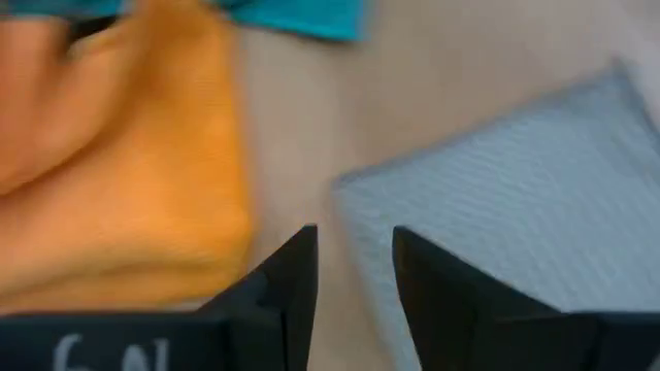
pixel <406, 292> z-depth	3.6 in
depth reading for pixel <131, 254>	5.0 in
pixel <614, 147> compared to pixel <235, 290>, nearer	pixel <235, 290>
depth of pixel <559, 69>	7.2 in
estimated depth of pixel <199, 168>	6.0 in
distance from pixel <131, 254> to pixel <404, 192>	4.7 in
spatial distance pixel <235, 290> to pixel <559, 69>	8.1 in
